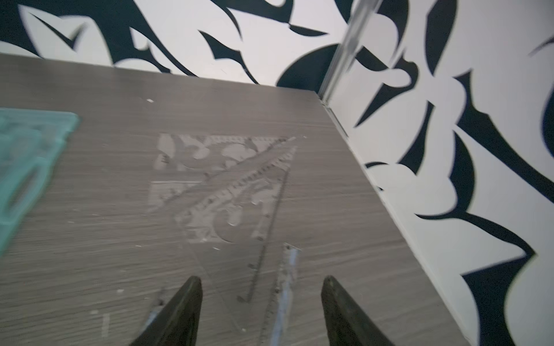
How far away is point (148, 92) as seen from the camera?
0.389 m

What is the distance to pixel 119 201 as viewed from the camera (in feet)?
0.769

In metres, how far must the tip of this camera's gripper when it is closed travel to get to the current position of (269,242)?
0.150

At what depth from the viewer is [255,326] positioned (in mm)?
188

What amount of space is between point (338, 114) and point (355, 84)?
7.6cm

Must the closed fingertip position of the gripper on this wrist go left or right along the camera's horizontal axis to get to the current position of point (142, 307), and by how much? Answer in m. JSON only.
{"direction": "left", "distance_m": 0.116}

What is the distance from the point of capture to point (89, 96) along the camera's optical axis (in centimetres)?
34.4

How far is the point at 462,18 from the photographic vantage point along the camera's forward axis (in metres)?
0.275

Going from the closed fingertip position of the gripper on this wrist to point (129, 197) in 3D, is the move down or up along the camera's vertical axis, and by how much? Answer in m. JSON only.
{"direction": "up", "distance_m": 0.024}

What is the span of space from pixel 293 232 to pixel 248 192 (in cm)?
8.2

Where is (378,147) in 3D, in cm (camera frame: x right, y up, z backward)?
(23.2, 5.3, -40.5)

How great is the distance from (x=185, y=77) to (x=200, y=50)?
68 millimetres

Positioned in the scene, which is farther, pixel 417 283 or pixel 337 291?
pixel 417 283

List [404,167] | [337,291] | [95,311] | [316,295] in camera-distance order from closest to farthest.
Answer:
[337,291] → [95,311] → [316,295] → [404,167]

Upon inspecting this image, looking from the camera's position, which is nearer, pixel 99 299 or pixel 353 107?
pixel 99 299

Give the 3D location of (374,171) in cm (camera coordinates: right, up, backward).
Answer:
(22.5, 0.5, -41.2)

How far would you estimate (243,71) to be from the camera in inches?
19.10

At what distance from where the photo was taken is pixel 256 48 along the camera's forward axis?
0.458 meters

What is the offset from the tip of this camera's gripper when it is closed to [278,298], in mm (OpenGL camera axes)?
(10, -73, -111)

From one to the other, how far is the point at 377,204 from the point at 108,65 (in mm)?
607

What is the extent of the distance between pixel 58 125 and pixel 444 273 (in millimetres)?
608

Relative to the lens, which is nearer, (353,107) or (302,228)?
(302,228)

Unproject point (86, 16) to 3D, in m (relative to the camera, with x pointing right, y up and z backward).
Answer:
(-0.349, 0.283, -0.371)

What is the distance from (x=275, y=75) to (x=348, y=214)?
0.381m

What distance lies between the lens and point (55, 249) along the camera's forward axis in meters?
0.192

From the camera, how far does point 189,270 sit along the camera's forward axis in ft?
0.674

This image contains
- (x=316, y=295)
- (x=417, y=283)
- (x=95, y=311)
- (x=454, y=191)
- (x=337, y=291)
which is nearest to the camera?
(x=337, y=291)
